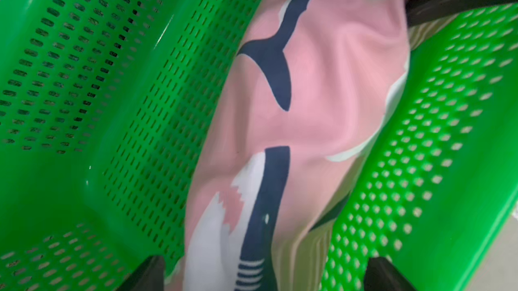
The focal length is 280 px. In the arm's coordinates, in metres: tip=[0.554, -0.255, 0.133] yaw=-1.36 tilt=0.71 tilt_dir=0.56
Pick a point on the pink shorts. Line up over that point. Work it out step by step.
Pink shorts: pixel (314, 81)
Going straight down, the gripper lands at: (313, 221)
Error right in the image ≈ 0.017 m
Error up in the image ≈ 0.064 m
Image right, in the arm's axes = (cos(yaw), sin(yaw)) = (cos(-1.36), sin(-1.36)) = (0.209, -0.978)
Image up, in the arm's axes = (-sin(yaw), cos(yaw)) = (0.978, 0.209)
Move = error right × image right + error up × image up = 0.017 × (0.209, -0.978) + 0.064 × (0.978, 0.209) = (0.066, -0.003) m
Target = tip + move = (0.554, -0.255) + (0.066, -0.003) = (0.620, -0.258) m
Length of the move = √(0.066² + (-0.003)²) = 0.066 m
Lined up before the move (within 0.02 m)? 0.066 ≥ 0.02, so no
